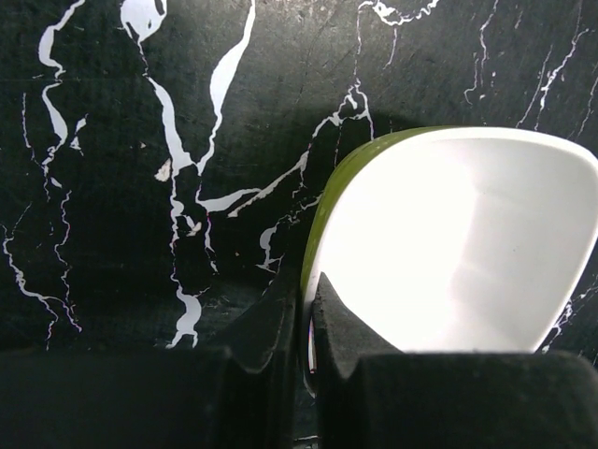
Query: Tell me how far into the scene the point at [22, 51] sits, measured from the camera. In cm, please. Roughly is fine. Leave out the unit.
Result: 11
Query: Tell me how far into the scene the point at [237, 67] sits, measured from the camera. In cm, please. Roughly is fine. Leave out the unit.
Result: 13
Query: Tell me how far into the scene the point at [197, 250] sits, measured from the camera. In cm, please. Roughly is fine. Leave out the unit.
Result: 15
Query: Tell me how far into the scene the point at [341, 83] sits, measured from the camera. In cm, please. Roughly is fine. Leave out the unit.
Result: 14
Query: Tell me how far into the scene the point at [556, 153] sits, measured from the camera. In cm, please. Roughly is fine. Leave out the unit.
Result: 12
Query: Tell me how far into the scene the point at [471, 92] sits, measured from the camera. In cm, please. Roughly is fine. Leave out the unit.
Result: 16
